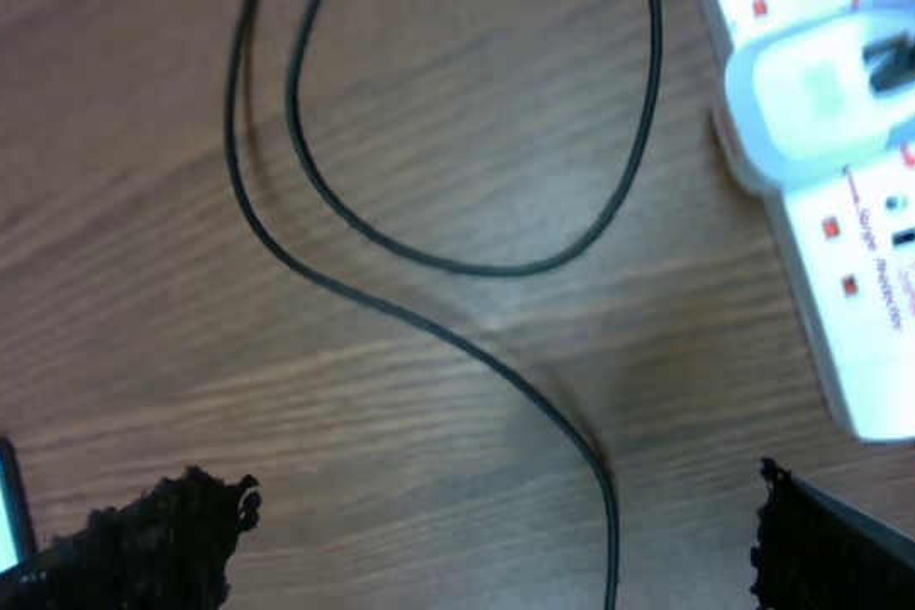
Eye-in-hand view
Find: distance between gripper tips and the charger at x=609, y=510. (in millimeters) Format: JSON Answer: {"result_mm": 165}
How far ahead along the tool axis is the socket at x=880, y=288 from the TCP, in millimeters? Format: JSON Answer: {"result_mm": 111}
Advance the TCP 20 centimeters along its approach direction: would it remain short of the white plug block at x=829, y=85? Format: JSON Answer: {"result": false}
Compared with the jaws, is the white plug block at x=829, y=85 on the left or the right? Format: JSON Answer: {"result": "right"}
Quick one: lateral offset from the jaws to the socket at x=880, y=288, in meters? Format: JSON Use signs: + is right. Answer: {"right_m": 0.136}
